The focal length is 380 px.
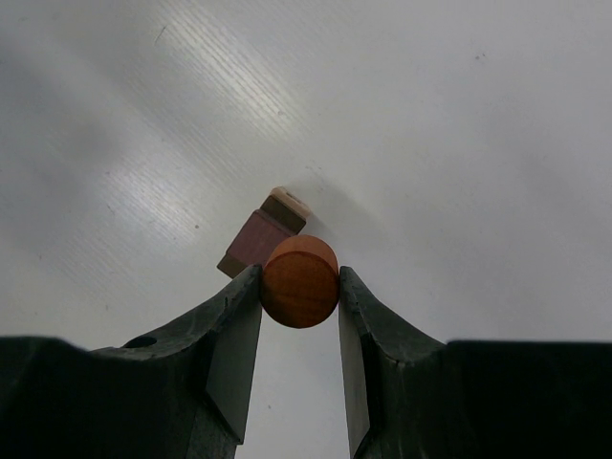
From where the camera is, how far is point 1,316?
338 mm

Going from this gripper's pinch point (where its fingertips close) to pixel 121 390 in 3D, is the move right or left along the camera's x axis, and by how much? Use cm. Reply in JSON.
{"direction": "left", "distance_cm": 2.0}

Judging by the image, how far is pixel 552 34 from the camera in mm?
316

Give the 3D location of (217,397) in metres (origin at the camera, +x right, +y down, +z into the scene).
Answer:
(-0.022, 0.038, 0.084)

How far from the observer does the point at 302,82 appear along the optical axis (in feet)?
1.036

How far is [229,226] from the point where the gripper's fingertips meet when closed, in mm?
196

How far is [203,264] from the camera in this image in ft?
1.104

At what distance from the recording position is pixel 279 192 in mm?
259

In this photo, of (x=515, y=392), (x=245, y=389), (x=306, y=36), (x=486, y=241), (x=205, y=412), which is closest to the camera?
(x=515, y=392)

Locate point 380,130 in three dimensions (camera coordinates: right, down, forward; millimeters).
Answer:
(57, -84, 324)

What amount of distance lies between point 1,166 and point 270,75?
0.243 meters

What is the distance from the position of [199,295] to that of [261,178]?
0.120 m

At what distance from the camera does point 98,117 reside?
31.5 cm

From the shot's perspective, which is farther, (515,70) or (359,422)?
(515,70)

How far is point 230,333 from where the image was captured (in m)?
0.096

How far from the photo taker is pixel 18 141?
316 mm

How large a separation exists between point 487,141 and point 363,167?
0.365ft

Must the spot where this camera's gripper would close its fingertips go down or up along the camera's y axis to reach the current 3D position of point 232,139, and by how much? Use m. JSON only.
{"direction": "up", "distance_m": 0.094}

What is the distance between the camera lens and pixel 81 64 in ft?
1.011

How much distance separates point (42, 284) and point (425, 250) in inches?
13.66

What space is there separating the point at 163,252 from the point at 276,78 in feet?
0.594

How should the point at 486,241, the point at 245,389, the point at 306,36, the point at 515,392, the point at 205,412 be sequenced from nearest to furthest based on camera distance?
the point at 515,392
the point at 205,412
the point at 245,389
the point at 306,36
the point at 486,241

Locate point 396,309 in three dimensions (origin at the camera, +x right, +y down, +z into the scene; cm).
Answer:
(7.7, 7.6, 34.9)

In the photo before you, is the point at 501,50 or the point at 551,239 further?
the point at 551,239

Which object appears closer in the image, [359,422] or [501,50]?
[359,422]

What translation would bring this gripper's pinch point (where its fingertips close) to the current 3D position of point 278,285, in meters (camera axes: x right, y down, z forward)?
(-0.007, 0.002, -0.014)

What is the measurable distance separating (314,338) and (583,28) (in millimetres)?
358
